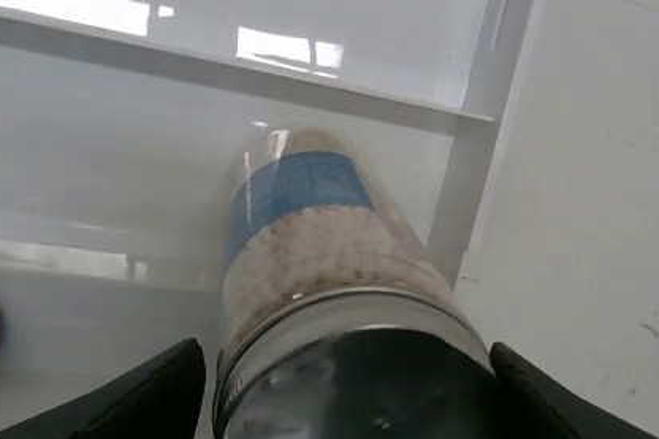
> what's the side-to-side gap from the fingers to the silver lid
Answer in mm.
right 4 mm
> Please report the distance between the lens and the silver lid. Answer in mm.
113 mm
